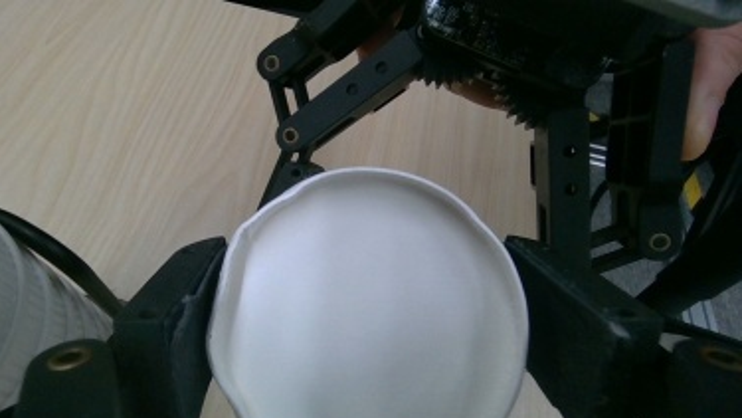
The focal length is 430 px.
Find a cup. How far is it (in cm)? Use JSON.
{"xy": [369, 327], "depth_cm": 7.9}
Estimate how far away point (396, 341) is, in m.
0.079
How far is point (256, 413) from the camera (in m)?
0.078
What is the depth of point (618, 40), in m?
0.106
